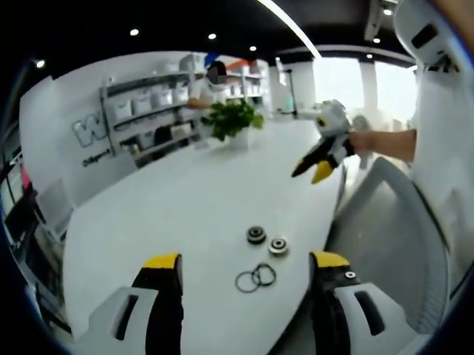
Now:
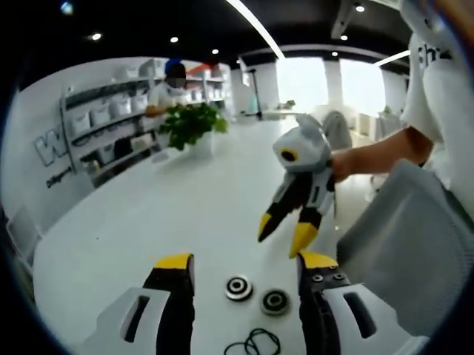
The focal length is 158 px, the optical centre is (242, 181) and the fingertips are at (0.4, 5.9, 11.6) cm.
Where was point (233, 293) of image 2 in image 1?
[252, 236]
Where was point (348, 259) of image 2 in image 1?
[340, 230]
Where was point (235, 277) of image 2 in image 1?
[255, 226]
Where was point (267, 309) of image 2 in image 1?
[273, 248]
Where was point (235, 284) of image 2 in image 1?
[254, 231]
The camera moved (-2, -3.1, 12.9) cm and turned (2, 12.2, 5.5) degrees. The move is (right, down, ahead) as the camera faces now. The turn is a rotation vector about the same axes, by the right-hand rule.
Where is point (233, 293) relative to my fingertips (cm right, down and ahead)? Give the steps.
In image 1: (252, 236)
Lens distortion: too large to triangulate
Depth ≈ 17.7 cm
Right of the camera ≈ -1.2 cm
Down from the camera ≈ 15.6 cm
From the fingertips = (right, down, depth) - fingertips = (-1.2, 15.6, 17.7) - (0.4, 5.9, 11.6) = (-1.6, 9.7, 6.1) cm
Between the fingers? no
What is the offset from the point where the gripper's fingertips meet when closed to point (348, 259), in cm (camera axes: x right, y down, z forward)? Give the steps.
In image 1: (340, 230)
Lens distortion: too large to triangulate
Depth ≈ 20.2 cm
Right of the camera ≈ 18.4 cm
Down from the camera ≈ 13.6 cm
From the fingertips = (right, down, depth) - fingertips = (18.4, 13.6, 20.2) - (0.4, 5.9, 11.6) = (18.0, 7.7, 8.6) cm
Between the fingers? no
